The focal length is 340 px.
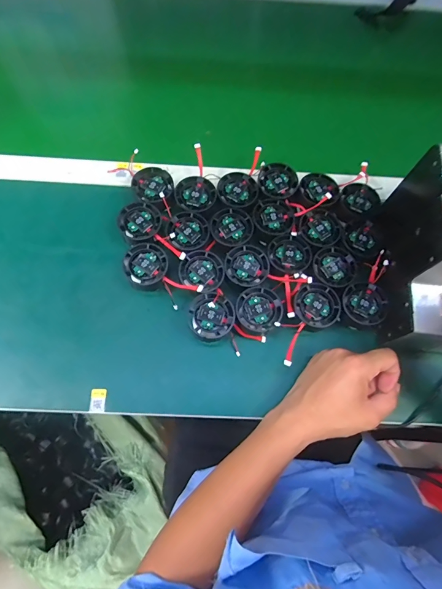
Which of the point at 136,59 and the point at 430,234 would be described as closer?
the point at 430,234

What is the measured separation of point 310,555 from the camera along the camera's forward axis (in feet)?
0.818

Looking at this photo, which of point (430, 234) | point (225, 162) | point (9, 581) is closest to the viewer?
point (430, 234)

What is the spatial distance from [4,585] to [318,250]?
1184 millimetres

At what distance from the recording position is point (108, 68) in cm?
204.6

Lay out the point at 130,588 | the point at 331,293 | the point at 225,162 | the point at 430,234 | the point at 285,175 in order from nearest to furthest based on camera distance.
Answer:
the point at 130,588
the point at 430,234
the point at 331,293
the point at 285,175
the point at 225,162

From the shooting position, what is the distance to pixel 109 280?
43.1 centimetres

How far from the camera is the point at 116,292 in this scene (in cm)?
43.0

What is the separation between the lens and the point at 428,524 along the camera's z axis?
37.1 cm

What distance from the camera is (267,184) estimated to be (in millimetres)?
452

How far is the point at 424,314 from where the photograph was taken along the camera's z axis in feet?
1.154

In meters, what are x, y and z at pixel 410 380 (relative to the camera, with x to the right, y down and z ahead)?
(0.231, 0.105, 0.416)

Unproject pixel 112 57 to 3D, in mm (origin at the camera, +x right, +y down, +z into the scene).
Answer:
(-634, -1378, 1998)

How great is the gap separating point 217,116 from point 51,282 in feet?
5.159

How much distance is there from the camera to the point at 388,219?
1.414 ft

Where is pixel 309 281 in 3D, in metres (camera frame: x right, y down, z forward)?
(0.104, -0.015, 0.404)

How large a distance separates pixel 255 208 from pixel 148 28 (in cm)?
188.7

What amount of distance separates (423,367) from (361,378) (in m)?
0.136

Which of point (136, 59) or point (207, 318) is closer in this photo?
point (207, 318)

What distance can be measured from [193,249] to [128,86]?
2.108 metres

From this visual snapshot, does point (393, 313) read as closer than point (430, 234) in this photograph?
No

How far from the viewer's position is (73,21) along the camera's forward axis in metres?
1.901

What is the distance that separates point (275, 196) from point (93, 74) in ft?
7.257
